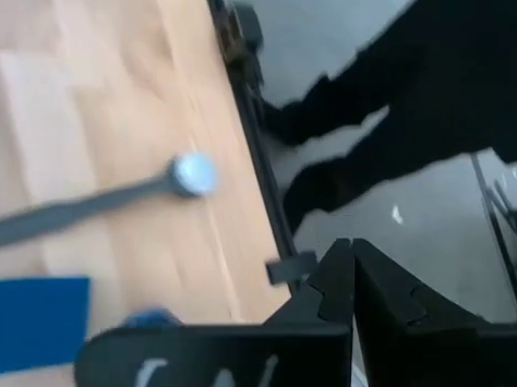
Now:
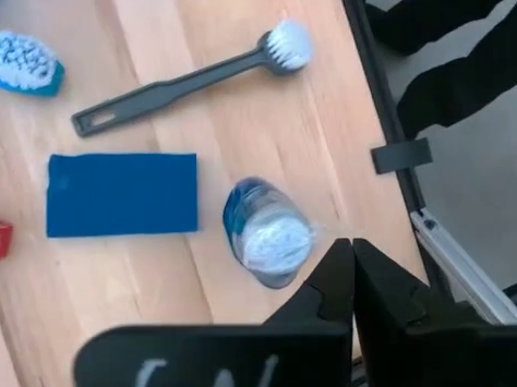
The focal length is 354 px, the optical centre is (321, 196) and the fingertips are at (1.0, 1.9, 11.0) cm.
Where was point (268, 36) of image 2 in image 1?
[177, 163]
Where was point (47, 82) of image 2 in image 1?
out of view
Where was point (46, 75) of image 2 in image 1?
out of view
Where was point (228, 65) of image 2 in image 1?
[133, 190]
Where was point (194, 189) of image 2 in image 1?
[85, 313]
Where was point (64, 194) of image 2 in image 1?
out of view
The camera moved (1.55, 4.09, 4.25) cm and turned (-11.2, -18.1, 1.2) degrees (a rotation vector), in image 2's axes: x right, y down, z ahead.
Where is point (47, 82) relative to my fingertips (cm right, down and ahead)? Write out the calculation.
Match in image 1: out of view, so can't triangulate
Estimated depth ≈ 24.8 cm
Right of the camera ≈ -19.4 cm
Down from the camera ≈ -8.1 cm
From the fingertips = (right, down, depth) - fingertips = (-19.4, -8.1, 24.8) - (1.0, 1.9, 11.0) = (-20.4, -10.0, 13.8) cm
If I closed now, would that point be between the fingertips? no
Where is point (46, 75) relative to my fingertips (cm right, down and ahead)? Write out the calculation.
Match in image 1: out of view, so can't triangulate
Estimated depth ≈ 24.6 cm
Right of the camera ≈ -19.4 cm
Down from the camera ≈ -8.5 cm
From the fingertips = (right, down, depth) - fingertips = (-19.4, -8.5, 24.6) - (1.0, 1.9, 11.0) = (-20.4, -10.4, 13.6) cm
If I closed now, would that point be between the fingertips? no
